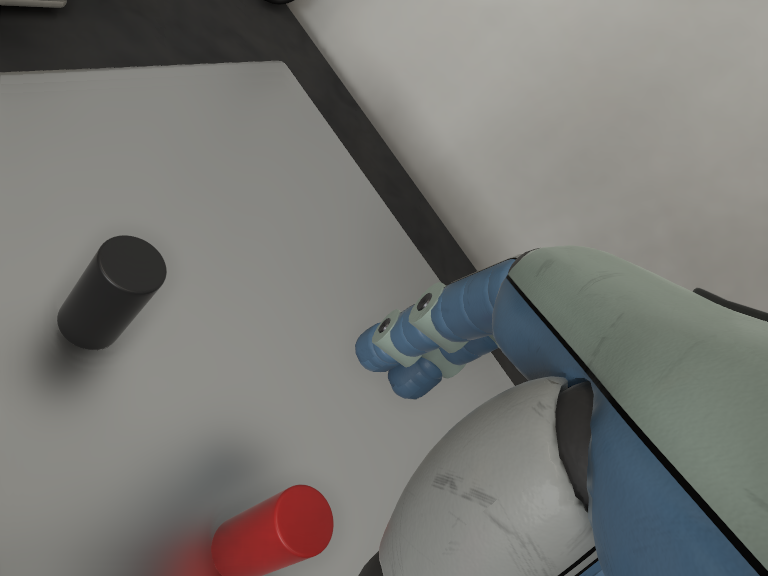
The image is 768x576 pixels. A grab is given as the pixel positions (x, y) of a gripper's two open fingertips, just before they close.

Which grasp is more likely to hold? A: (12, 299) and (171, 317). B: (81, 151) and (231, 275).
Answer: A

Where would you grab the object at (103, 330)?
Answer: [[33, 271], [159, 347]]

